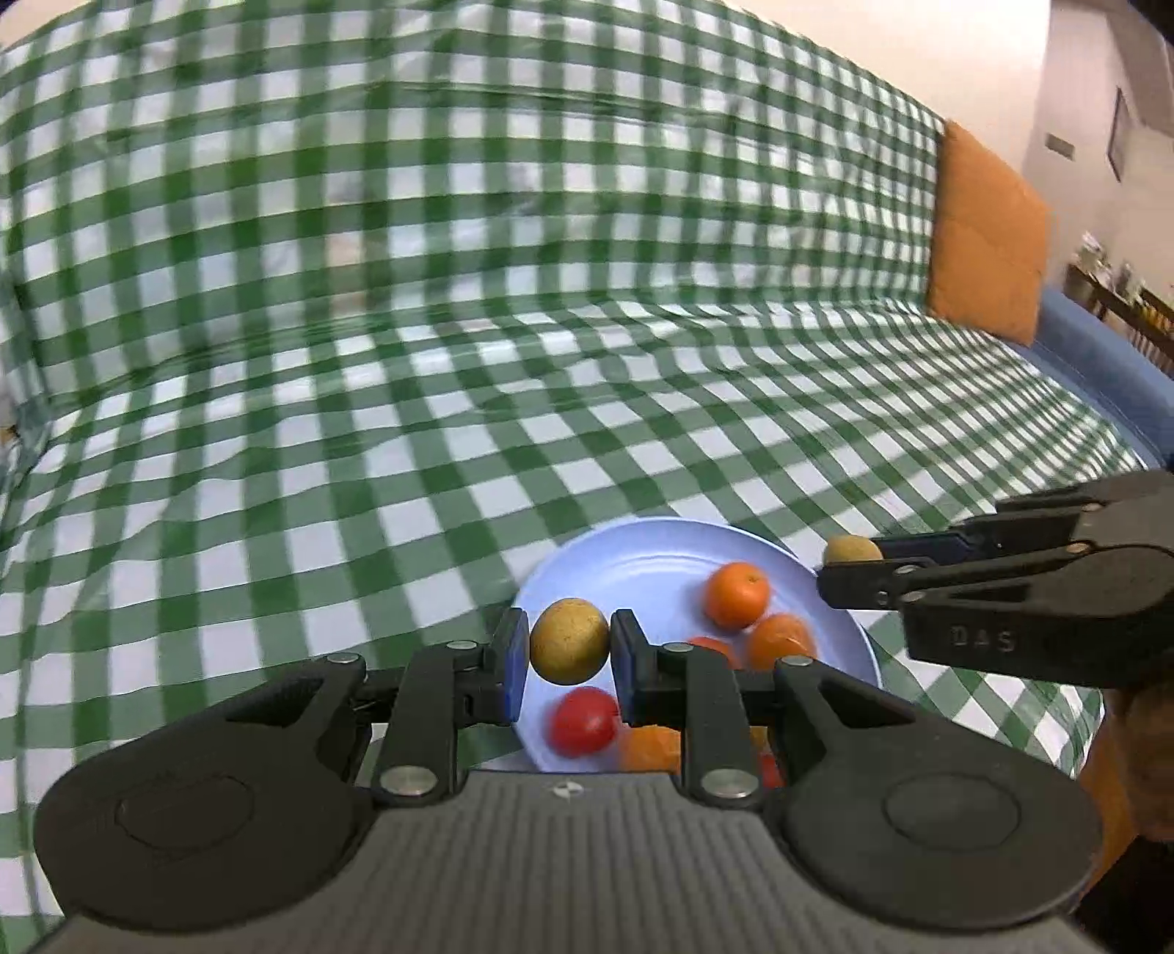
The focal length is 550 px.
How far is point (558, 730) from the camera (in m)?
0.222
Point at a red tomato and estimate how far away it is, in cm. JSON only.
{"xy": [584, 721], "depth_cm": 22.2}
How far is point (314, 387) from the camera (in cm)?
41.2
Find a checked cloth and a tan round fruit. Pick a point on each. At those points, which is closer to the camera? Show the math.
Checked cloth: at (367, 410), depth ~ 40.4 cm
Tan round fruit: at (569, 640), depth ~ 12.8 cm
Compare the depths: 12.8 < 40.4
Answer: tan round fruit
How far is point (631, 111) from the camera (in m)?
0.496
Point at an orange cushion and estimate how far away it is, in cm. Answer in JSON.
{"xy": [987, 235], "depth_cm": 79.4}
